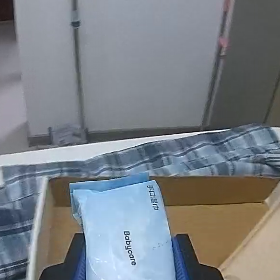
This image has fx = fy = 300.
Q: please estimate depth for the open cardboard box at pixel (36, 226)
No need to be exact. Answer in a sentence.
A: The z-distance from the camera to the open cardboard box at pixel (36, 226) is 0.20 metres.
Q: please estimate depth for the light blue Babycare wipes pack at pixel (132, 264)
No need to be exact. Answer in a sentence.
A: The z-distance from the camera to the light blue Babycare wipes pack at pixel (132, 264) is 0.10 metres.
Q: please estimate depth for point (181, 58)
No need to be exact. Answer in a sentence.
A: The z-distance from the camera to point (181, 58) is 1.34 metres.
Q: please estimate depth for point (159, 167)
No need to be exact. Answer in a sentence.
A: The z-distance from the camera to point (159, 167) is 0.34 metres.
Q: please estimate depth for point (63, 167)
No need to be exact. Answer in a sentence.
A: The z-distance from the camera to point (63, 167) is 0.31 metres.
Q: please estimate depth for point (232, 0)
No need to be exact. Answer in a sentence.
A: The z-distance from the camera to point (232, 0) is 1.22 metres.
